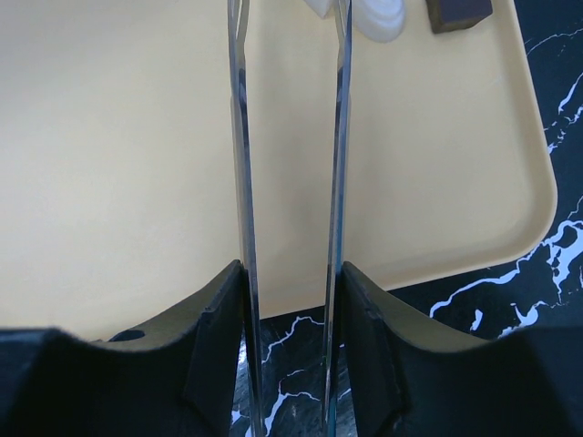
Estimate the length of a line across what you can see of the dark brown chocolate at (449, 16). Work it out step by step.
Actual size ≈ 2.7 cm
Edges: (429, 16), (486, 16)
Size in pixels = 486 - 429 = 57 px
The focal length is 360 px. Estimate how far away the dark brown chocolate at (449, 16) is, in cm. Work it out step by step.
Distance = focal length * actual size / size in pixels = 360 * 2.7 / 57 = 17.1 cm
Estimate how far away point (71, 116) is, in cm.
18.2
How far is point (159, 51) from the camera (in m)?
0.185
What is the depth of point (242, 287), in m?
0.134
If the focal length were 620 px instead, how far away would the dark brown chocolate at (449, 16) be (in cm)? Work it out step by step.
Distance = focal length * actual size / size in pixels = 620 * 2.7 / 57 = 29.4 cm
